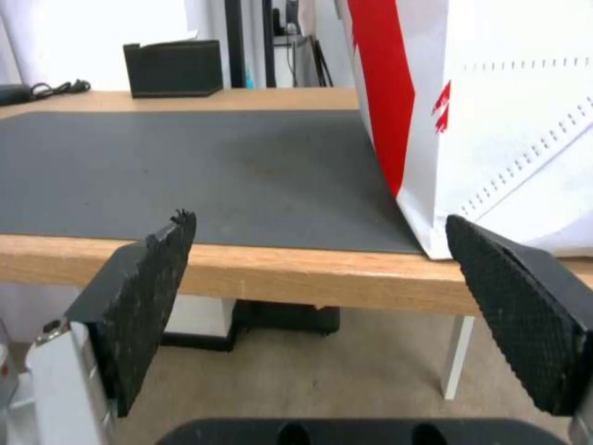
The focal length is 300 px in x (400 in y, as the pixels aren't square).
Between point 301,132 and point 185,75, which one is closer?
point 301,132

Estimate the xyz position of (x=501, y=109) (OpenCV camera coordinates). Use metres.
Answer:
(0.133, -0.054, 0.193)

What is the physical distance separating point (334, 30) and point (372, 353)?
7.759 ft

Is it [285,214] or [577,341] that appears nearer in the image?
[577,341]

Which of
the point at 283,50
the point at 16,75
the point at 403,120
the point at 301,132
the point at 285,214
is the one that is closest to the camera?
the point at 403,120

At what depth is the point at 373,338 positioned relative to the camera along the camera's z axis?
1204 mm

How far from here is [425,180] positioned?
22.3cm

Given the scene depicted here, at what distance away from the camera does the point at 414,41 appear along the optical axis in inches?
8.14

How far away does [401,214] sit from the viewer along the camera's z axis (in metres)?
0.286

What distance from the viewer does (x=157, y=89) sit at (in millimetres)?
748

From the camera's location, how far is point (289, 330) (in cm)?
124.5

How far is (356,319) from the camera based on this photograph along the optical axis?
1.277m

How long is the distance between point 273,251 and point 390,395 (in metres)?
0.945

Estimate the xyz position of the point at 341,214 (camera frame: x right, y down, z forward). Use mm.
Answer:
(42, -5, 289)

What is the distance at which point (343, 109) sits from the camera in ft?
1.922

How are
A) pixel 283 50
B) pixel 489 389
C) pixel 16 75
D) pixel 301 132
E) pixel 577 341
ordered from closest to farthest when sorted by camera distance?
pixel 577 341 < pixel 301 132 < pixel 16 75 < pixel 489 389 < pixel 283 50

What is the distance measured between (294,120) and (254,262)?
0.329 metres

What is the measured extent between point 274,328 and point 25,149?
0.959m

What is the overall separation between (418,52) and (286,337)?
3.648ft

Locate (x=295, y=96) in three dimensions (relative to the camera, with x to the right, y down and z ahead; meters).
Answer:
(-0.004, -0.218, 0.701)

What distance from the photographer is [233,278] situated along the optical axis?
0.249 meters

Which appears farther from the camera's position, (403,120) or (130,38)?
(130,38)

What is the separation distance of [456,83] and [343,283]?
131mm
